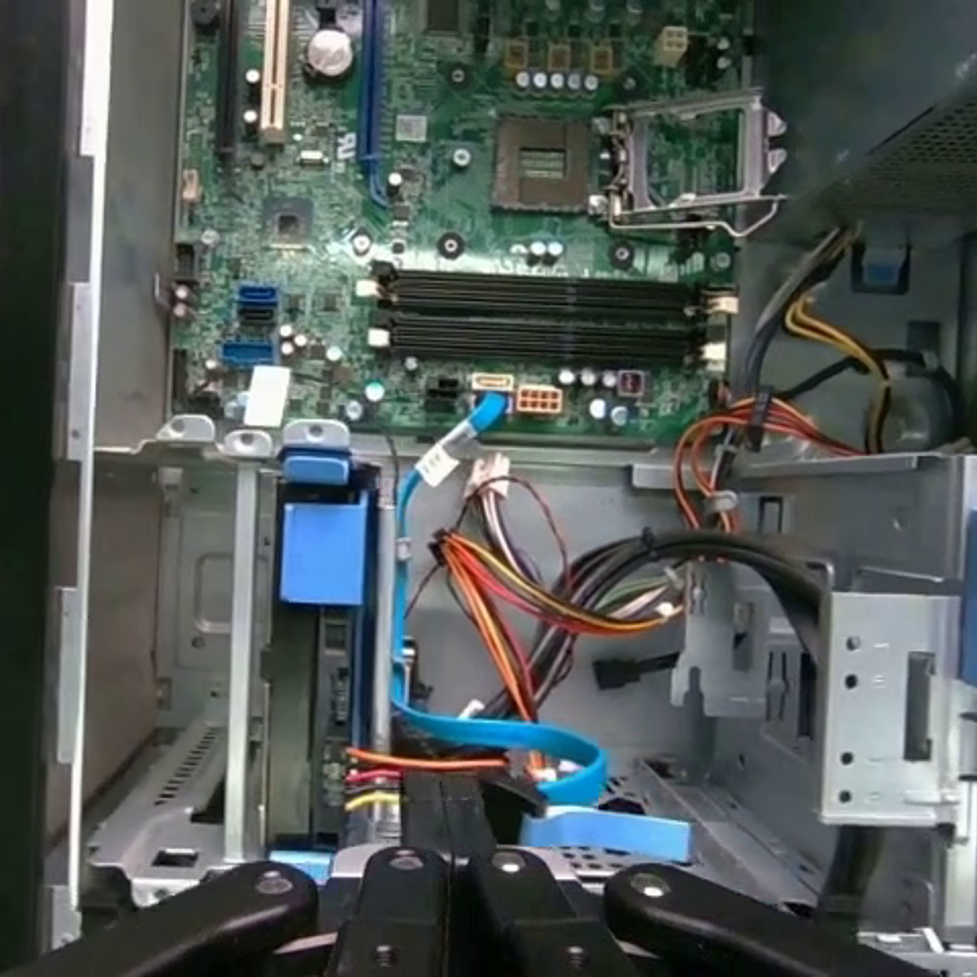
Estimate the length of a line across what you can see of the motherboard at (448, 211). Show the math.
Real span ~ 23.1 cm
Edges: (178, 200), (714, 222)
Span in pixels = sqrt((714 - 178)**2 + (222 - 200)**2) = 536 px
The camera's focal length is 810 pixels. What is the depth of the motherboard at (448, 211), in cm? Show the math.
Distance from the camera = focal length * real span / span in pixels = 810 * 23.1 / 536 = 34.9 cm
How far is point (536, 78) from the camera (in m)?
0.345
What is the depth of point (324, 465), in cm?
20.6
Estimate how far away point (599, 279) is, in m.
0.348
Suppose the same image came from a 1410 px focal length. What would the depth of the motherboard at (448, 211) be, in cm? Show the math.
Distance from the camera = focal length * real span / span in pixels = 1410 * 23.1 / 536 = 60.8 cm
